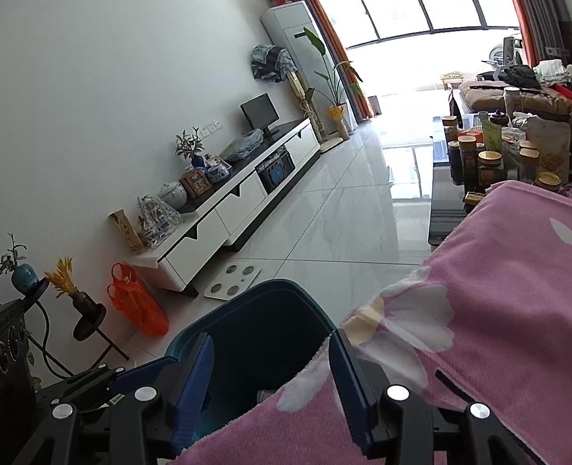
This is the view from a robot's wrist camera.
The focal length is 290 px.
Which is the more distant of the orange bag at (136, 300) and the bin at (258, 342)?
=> the orange bag
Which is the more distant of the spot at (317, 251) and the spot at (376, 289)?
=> the spot at (317, 251)
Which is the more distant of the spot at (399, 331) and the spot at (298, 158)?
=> the spot at (298, 158)
